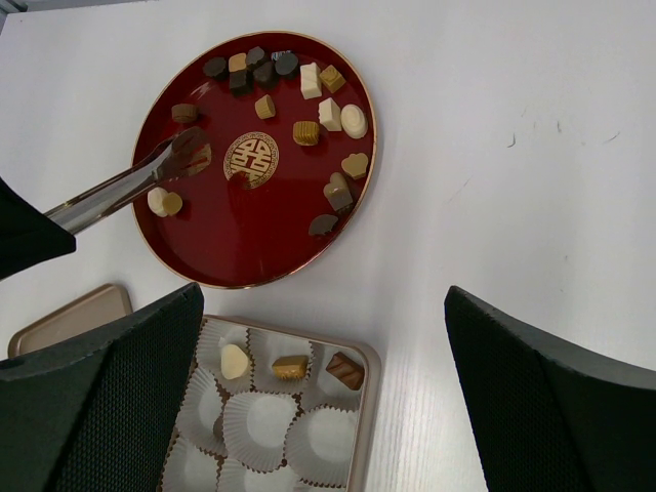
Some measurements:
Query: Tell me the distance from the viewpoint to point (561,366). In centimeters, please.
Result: Roughly 7.7 centimeters.
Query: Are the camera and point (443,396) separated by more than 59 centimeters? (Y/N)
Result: N.
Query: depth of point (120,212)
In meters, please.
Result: 0.510 meters, roughly.
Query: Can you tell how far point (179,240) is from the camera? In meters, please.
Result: About 0.467 meters from the camera.
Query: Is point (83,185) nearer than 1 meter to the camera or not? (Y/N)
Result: Y.
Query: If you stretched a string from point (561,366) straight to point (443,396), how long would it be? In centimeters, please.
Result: Straight line: 30.5 centimeters.
